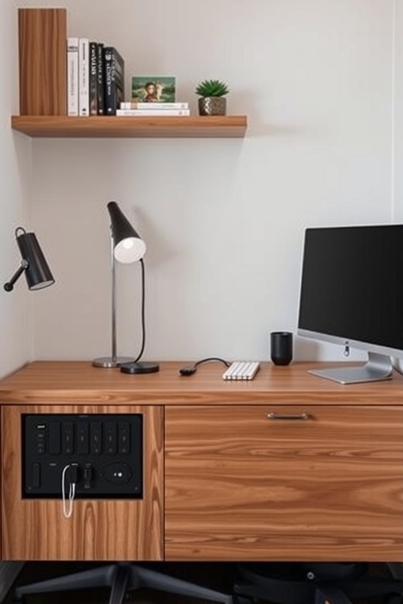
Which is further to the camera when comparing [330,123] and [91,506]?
[330,123]

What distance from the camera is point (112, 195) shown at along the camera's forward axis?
2.94 meters

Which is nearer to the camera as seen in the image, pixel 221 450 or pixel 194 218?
pixel 221 450

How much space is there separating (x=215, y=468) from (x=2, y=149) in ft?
3.94

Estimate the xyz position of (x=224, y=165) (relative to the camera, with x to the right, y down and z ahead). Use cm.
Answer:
(8, -49, 292)

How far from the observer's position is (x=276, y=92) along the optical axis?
2.89m

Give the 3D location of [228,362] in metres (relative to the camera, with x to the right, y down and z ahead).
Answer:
(0.09, 0.22, 2.89)

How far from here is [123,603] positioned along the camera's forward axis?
2604mm

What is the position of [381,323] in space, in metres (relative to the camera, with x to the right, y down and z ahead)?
(0.54, 0.07, 2.45)

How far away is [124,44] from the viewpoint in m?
2.90

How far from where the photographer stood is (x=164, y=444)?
2401mm

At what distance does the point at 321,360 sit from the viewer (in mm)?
2954

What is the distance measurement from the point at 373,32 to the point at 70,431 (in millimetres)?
1728

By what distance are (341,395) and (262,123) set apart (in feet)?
3.49

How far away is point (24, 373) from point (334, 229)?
1.13m

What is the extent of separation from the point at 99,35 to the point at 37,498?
5.30ft

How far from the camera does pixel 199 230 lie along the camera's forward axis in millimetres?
2936

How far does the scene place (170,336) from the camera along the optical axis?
2.95 metres

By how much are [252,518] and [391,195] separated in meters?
1.25

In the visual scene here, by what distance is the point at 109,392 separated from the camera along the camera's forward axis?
238 centimetres
